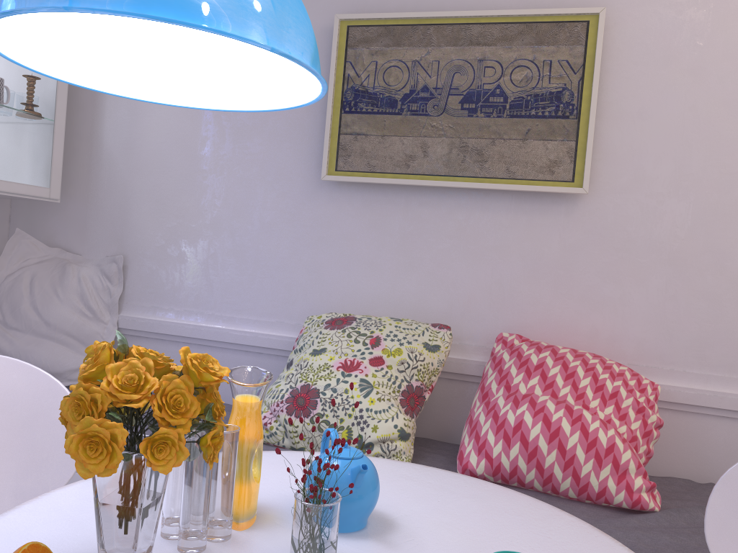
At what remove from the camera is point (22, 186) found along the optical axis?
251 centimetres

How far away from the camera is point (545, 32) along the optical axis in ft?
7.24

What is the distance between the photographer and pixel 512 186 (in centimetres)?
224

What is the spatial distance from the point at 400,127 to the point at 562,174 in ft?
1.99

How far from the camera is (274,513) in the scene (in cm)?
119

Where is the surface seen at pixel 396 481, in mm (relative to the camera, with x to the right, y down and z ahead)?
(60, 454, 1415)

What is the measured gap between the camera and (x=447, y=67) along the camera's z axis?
2.30 meters

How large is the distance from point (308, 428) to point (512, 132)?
4.03 ft

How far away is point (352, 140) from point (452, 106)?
0.39 metres

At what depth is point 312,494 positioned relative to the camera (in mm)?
1043

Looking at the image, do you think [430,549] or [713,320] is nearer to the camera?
[430,549]

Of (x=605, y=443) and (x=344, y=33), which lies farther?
(x=344, y=33)

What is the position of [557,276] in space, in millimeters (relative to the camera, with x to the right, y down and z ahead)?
(667, -1, 2263)

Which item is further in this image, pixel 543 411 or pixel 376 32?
pixel 376 32

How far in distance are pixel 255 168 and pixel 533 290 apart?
1198mm

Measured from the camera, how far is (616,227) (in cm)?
221

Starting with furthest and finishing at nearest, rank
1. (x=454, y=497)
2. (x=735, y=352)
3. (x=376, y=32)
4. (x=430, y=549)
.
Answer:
(x=376, y=32)
(x=735, y=352)
(x=454, y=497)
(x=430, y=549)

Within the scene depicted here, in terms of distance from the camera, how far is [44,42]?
119cm

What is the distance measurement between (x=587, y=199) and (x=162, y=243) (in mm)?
1717

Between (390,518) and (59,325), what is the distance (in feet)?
6.43

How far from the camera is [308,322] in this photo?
7.79 ft

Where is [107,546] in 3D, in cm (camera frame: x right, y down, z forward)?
(-37, 38, 90)

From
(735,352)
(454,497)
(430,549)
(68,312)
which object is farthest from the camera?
(68,312)
